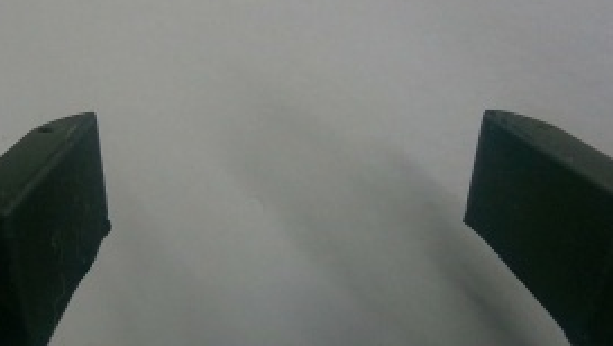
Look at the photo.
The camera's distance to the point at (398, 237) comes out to 5.0 inches.
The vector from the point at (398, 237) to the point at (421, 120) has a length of 1.3 inches.
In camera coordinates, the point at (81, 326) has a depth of 5.3 inches.
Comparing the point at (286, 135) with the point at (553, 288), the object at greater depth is the point at (286, 135).
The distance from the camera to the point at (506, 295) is 4.7 inches.
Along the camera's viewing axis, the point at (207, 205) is 5.4 inches out.
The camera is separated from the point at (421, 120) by 5.3 inches.
